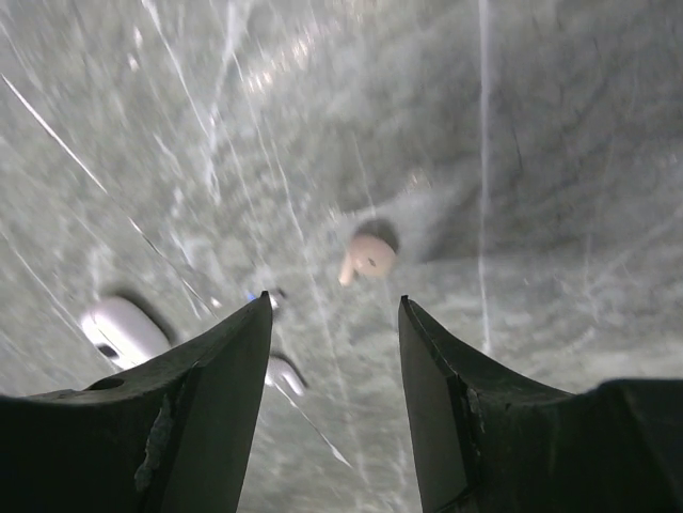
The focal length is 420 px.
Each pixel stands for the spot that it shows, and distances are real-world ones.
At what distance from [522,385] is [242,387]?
0.069m

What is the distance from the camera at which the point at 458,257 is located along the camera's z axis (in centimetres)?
15.7

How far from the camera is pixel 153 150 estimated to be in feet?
0.582

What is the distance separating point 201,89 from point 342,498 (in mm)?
306

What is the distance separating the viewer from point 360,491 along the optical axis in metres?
0.305

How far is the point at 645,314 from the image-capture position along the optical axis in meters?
0.144

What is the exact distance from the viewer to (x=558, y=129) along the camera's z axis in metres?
0.120

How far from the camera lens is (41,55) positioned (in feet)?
0.550

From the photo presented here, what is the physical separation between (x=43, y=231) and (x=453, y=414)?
0.265 m

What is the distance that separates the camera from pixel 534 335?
166mm

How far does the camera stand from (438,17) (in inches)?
4.47

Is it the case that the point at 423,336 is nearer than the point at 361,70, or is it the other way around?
the point at 423,336

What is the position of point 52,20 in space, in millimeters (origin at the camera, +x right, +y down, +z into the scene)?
(-111, -87, 156)

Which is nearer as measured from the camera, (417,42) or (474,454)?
(474,454)

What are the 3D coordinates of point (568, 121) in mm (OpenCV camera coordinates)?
(62, -37, 118)

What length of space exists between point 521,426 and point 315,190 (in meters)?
0.127

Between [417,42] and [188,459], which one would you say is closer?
[188,459]

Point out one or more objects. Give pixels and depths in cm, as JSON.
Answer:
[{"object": "tiny pale loose earbud", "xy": [365, 260], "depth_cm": 17.2}]
